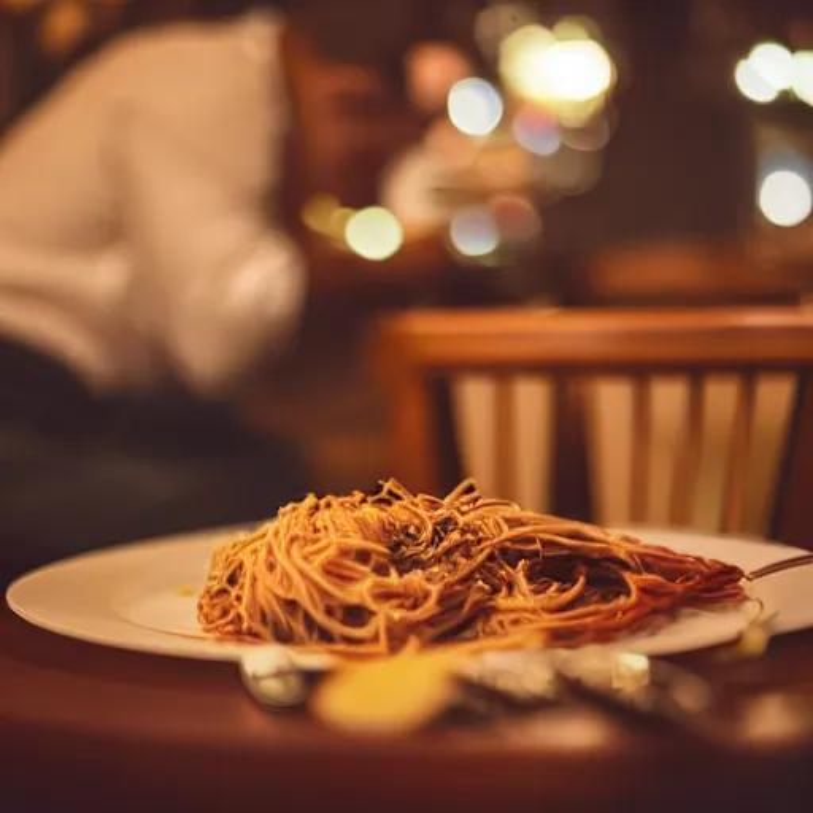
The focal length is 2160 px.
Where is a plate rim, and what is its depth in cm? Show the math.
Position in the image: (234, 650)
Edge pixels: (11, 605), (799, 548)
Apparent size = √((799 - 11)² + (605 - 548)²) = 790 px
Actual size ≈ 27.5 cm
Depth = focal length · actual size / apparent size = 2160 · 27.5 / 790 = 75.2 cm
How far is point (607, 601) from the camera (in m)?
0.78
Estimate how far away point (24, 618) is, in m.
0.79
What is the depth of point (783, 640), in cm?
75.4
